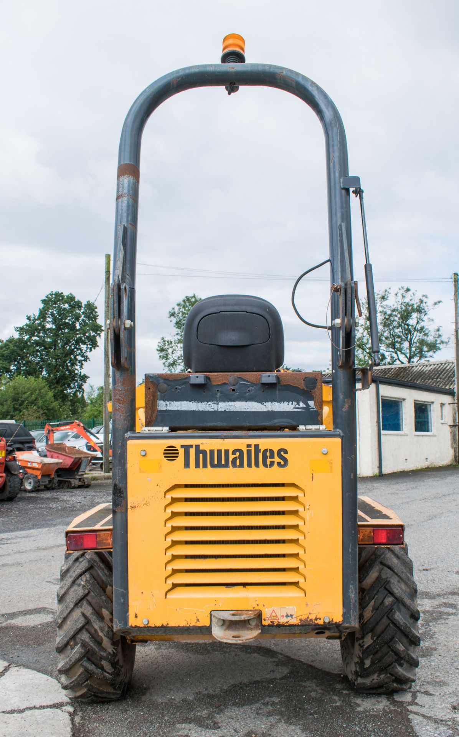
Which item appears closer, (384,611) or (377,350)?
(377,350)

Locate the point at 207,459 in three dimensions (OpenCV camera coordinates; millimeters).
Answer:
(-110, 444, 2943)

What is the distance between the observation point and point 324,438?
9.58 ft

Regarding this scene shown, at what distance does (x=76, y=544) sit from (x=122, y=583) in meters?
0.58

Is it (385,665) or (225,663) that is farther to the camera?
(225,663)

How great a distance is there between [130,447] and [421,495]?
12.6 m

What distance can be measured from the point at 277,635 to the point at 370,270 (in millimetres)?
1845

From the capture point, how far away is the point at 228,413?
127 inches

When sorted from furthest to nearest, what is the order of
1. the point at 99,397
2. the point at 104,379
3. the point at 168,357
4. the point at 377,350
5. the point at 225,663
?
the point at 99,397, the point at 168,357, the point at 104,379, the point at 225,663, the point at 377,350

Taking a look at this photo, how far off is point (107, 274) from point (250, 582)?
18.5m

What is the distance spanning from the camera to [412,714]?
3301 millimetres

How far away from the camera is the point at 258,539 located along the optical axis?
2.95 m

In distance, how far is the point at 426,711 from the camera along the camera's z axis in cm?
335

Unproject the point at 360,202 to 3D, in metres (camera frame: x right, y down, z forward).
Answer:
(0.64, -0.82, 2.96)

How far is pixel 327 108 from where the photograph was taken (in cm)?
319

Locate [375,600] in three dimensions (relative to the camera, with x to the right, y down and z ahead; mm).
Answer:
(794, 1264, 3275)

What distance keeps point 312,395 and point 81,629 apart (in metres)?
1.77

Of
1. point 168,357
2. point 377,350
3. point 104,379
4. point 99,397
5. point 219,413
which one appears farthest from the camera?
point 99,397

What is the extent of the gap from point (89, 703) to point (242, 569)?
1.42 metres

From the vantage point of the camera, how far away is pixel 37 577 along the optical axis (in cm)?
671

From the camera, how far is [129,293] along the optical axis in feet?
9.62

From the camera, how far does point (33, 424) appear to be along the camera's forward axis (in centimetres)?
3744

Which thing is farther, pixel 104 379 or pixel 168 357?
pixel 168 357
